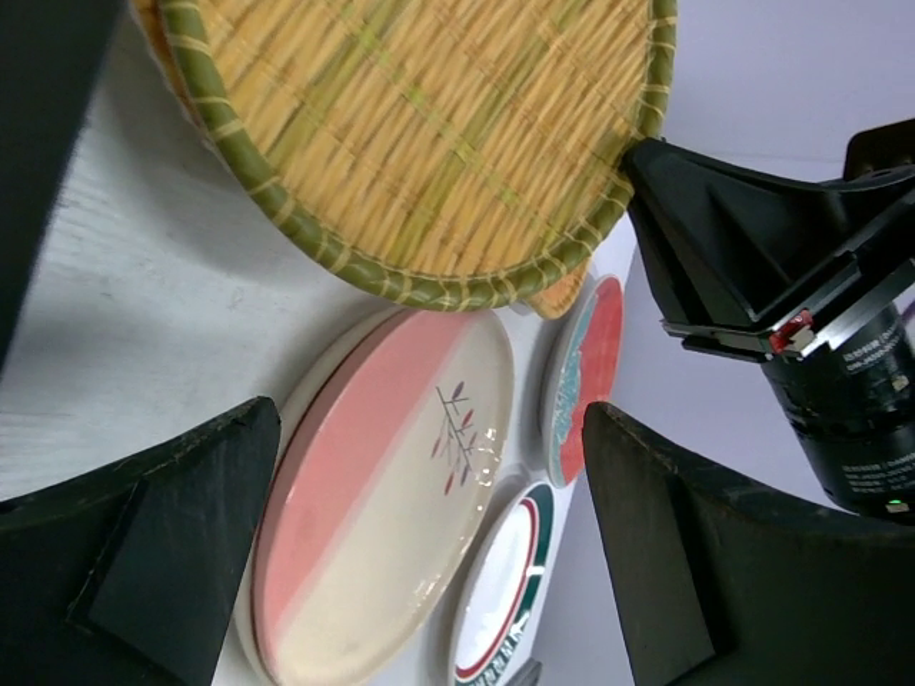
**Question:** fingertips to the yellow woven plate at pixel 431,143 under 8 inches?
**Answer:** Yes.

